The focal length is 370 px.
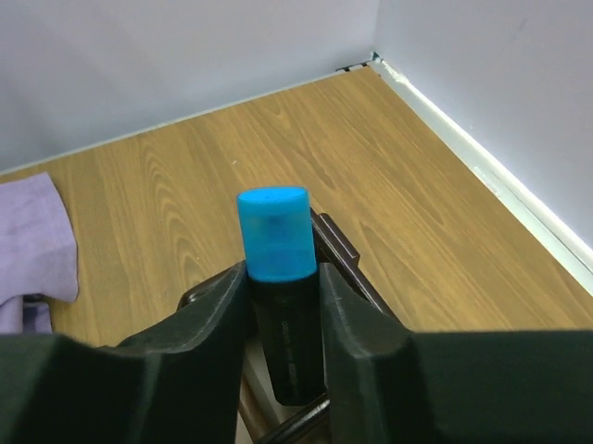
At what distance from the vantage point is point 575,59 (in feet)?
0.999

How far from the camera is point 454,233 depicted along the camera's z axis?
14.02 inches

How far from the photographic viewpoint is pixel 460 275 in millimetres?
331

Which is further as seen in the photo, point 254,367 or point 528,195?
point 528,195

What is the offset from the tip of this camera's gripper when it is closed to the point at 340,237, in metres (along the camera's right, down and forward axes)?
(0.028, -0.013, 0.042)

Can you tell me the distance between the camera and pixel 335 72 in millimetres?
526

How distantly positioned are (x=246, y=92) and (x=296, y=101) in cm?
9.1

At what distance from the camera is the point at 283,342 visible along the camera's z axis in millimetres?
136

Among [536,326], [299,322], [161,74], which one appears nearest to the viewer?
[299,322]

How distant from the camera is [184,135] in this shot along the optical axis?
0.437 m

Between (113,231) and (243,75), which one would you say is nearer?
(113,231)

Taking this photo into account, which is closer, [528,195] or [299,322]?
[299,322]

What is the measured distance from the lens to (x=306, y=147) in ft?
1.388

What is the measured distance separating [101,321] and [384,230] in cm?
26.9

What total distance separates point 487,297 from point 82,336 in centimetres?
35.0

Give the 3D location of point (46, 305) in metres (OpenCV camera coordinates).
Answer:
(-0.220, 0.071, 0.313)

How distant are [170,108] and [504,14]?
39.9 centimetres

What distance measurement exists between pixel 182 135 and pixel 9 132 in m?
0.199

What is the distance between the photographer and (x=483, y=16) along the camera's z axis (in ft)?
1.211

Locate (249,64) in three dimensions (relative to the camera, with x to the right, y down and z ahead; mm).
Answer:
(-67, -217, 491)

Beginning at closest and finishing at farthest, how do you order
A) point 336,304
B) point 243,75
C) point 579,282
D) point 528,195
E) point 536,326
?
point 336,304 < point 536,326 < point 579,282 < point 528,195 < point 243,75

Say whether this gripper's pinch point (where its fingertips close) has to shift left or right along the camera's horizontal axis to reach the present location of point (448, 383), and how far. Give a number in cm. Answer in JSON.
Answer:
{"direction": "right", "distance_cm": 2.0}

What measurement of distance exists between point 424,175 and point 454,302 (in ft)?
0.481

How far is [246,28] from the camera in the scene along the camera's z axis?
0.452 meters

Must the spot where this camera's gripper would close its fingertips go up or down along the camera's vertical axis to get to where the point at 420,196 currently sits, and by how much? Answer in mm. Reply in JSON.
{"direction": "up", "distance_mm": 48}

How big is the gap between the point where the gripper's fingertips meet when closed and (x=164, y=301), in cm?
21.0

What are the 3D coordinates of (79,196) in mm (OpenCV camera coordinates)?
(-235, -29, 386)
